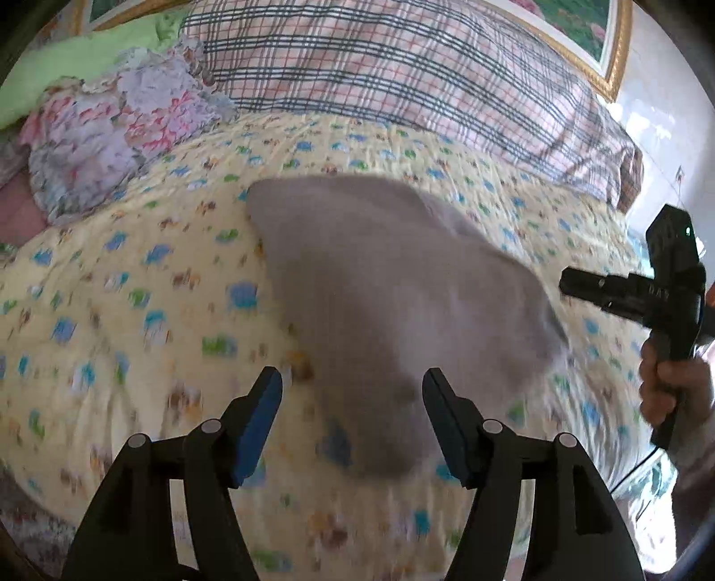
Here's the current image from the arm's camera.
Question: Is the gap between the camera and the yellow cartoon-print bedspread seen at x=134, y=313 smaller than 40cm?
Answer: yes

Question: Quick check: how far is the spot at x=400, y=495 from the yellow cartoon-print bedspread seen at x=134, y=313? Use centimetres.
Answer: That's roughly 22.6cm.

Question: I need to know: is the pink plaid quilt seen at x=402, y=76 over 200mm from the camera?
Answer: yes

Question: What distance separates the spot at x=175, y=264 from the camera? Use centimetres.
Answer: 21.3cm.

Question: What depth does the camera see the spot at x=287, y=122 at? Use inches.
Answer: Somewhere near 17.1in.

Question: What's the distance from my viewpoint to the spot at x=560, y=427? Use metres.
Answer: Roughly 0.173m from the viewpoint.

